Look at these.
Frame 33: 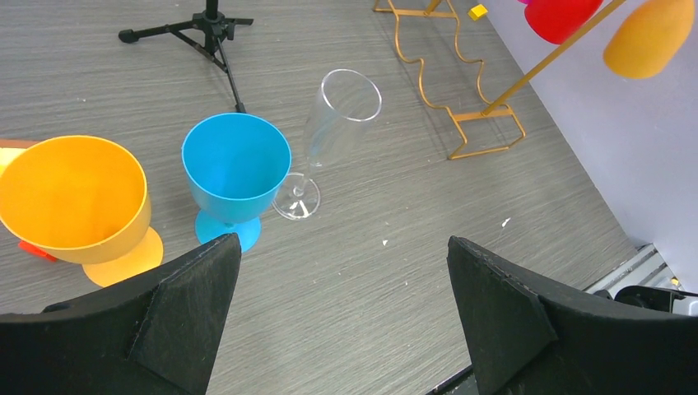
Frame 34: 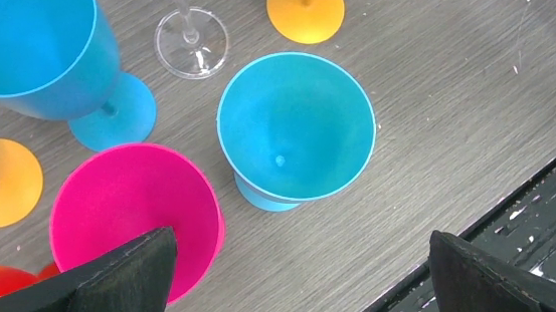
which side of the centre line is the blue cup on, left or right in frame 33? Left.
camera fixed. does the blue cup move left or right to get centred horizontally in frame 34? Right.
